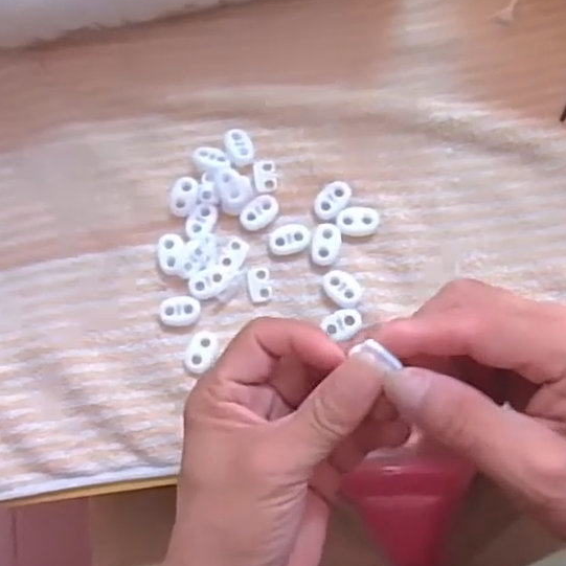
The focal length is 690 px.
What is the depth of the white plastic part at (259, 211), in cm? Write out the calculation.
Endpoints: (241, 226), (276, 199)
Actual size ≈ 2.4 cm
Apparent size = √((276 - 241)² + (226 - 199)²) = 44 px
Distance = focal length · actual size / apparent size = 690 · 2.4 / 44 = 37.6 cm
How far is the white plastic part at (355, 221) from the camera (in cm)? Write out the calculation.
Endpoints: (335, 221), (380, 221)
Actual size ≈ 2.4 cm
Apparent size = 380 - 335 = 45 px
Distance = focal length · actual size / apparent size = 690 · 2.4 / 45 = 36.8 cm
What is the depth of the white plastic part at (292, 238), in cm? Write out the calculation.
Endpoints: (267, 239), (311, 239)
Actual size ≈ 2.3 cm
Apparent size = 311 - 267 = 44 px
Distance = focal length · actual size / apparent size = 690 · 2.3 / 44 = 36.1 cm
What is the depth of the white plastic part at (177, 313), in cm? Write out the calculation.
Endpoints: (158, 311), (201, 311)
Actual size ≈ 2.3 cm
Apparent size = 201 - 158 = 43 px
Distance = focal length · actual size / apparent size = 690 · 2.3 / 43 = 36.9 cm
